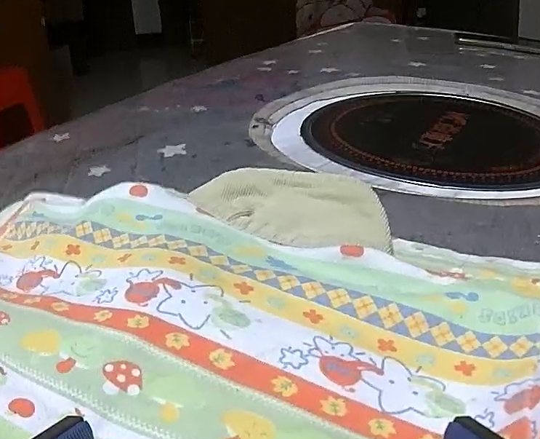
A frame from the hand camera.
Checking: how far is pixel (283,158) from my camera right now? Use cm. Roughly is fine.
38 centimeters from the camera.
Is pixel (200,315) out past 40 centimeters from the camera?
no
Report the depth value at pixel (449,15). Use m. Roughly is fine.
About 4.50 meters from the camera.
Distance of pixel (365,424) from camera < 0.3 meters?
yes
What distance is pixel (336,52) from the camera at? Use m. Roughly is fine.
Somewhere near 0.73 meters.
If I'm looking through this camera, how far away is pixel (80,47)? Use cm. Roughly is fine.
424 centimeters, roughly.
